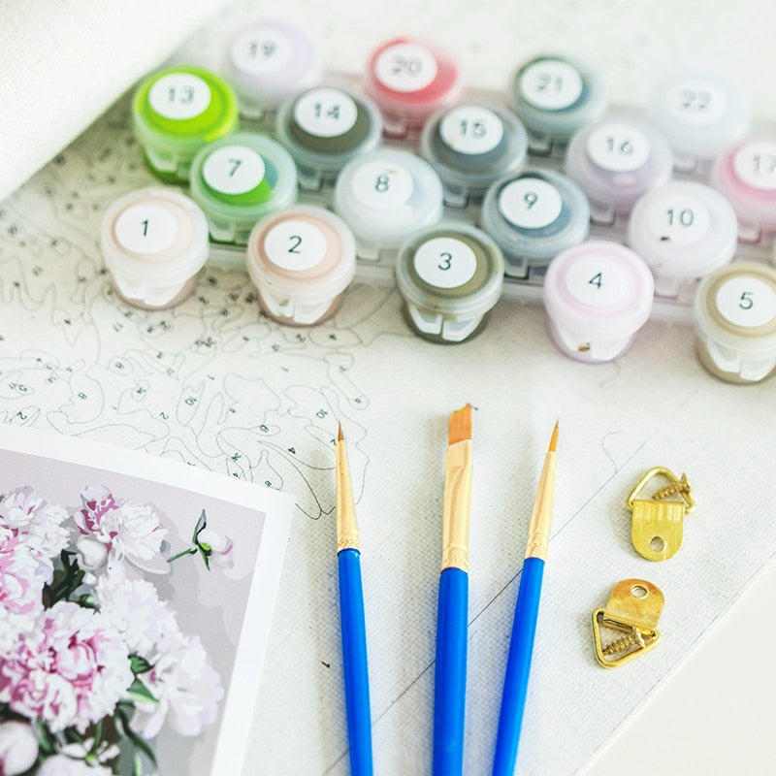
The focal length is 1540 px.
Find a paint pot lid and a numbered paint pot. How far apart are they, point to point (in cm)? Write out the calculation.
Paint pot lid: pixel (388, 195), depth ≈ 34.7 cm
Numbered paint pot: pixel (154, 246), depth ≈ 33.9 cm
Difference in the image plane ≈ 5.3 cm
Depth difference = 34.7 − 33.9 = 0.8 cm
Total distance = √(difference in the image plane² + depth difference²) = √(5.3² + 0.8²) = 5.4 cm
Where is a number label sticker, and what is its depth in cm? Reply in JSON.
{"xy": [445, 262], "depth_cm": 34.0}
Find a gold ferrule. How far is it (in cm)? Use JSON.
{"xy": [457, 505], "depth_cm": 31.8}
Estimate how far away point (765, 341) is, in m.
0.331
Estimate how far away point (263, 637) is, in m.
0.307
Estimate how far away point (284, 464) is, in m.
0.328
